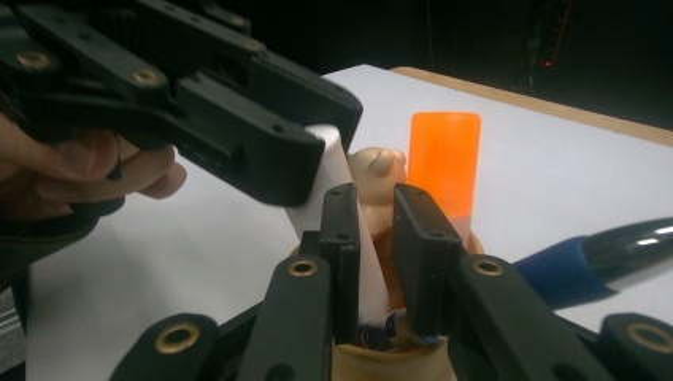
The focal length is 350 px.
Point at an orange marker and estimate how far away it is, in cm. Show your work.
Location: (445, 130)
Edge pixels: (408, 173), (475, 180)
Size in pixels = sqrt((475 - 408)**2 + (180 - 173)**2) = 67 px
Physical size ~ 2.3 cm
Depth = focal length * physical size / size in pixels = 350 * 2.3 / 67 = 12.0 cm
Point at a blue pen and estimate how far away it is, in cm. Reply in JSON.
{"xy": [594, 264], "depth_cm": 6.3}
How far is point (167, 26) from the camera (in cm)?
12.9
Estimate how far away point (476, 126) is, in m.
0.12
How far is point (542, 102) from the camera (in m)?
0.49
